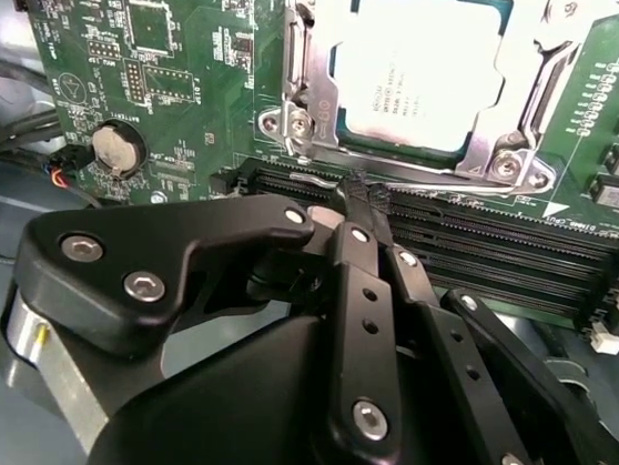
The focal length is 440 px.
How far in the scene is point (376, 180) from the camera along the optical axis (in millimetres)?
159

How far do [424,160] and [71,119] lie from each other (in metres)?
0.147

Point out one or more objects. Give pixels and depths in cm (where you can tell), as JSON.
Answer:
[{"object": "green circuit board", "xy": [160, 48], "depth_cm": 15.6}, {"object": "cpu cover", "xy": [305, 76], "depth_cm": 14.0}, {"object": "thin metal wire", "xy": [308, 177]}]

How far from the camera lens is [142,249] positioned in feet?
0.259

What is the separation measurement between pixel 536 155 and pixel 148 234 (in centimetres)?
12.0

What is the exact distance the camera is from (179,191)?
0.633ft

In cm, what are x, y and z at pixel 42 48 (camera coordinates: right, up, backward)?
(-10.2, 7.1, -17.1)

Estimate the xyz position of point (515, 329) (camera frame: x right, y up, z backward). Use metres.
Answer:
(0.084, -0.039, -0.176)

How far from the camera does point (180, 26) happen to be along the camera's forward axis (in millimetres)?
149

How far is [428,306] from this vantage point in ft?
0.327

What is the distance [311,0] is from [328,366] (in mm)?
105

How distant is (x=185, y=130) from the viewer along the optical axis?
173 mm

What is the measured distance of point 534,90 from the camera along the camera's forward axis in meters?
0.122

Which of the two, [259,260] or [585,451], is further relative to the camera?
[259,260]

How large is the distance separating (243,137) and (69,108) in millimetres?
78

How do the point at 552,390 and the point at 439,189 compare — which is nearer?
the point at 552,390

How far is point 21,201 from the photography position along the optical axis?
0.719ft

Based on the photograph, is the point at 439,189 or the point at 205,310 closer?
the point at 205,310
